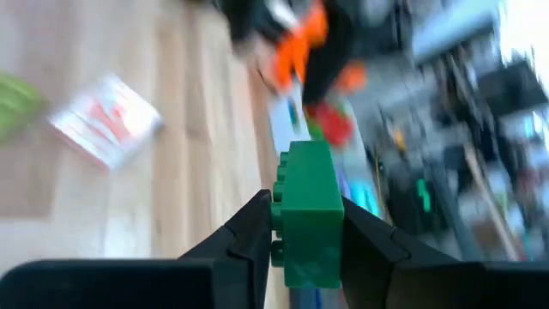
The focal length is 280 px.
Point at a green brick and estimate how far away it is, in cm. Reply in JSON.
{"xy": [307, 205], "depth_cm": 8.6}
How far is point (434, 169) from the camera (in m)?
2.835
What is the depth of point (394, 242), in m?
0.066
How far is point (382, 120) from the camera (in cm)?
350.4
